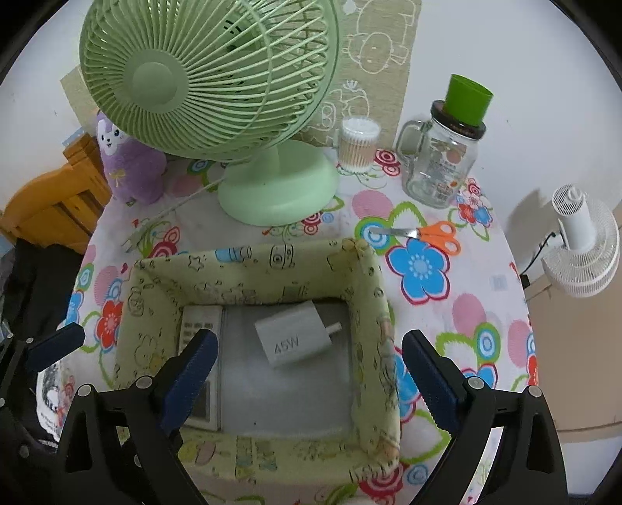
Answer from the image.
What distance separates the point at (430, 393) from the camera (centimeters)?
7.8 cm.
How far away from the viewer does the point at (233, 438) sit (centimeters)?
14.9 cm.
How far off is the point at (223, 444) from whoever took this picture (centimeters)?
13.3 cm.
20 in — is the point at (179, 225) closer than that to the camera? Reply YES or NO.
YES.
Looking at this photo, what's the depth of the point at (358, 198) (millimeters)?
311 mm.
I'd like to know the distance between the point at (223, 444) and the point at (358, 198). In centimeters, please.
31.5 cm.
